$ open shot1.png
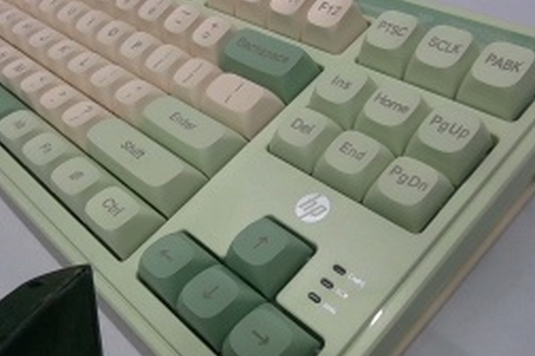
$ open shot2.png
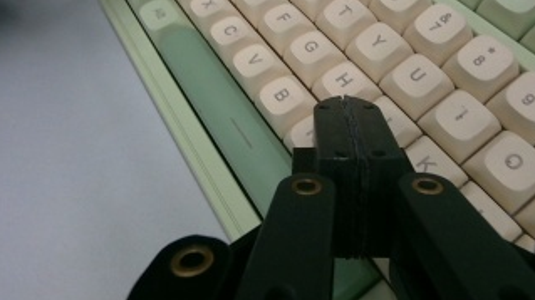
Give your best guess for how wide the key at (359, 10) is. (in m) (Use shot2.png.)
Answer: about 0.017m
